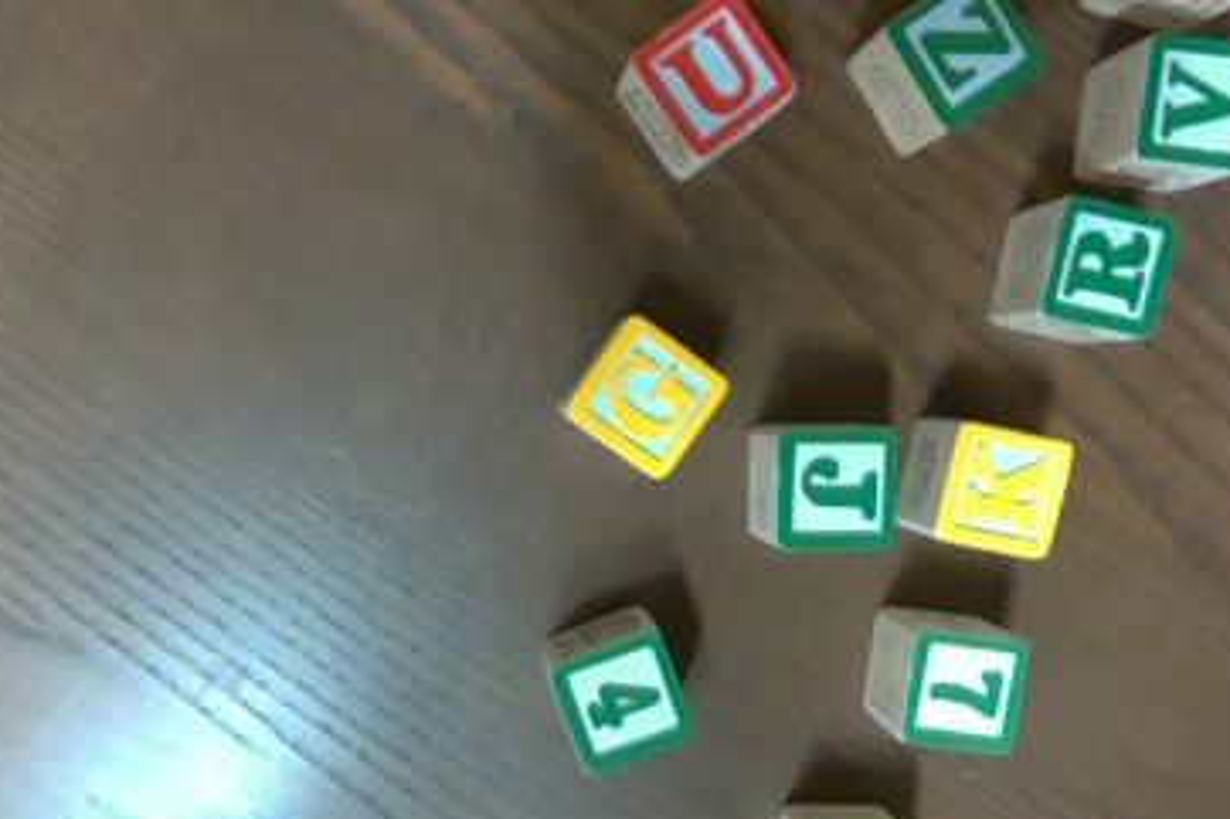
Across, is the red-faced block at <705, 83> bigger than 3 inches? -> No.
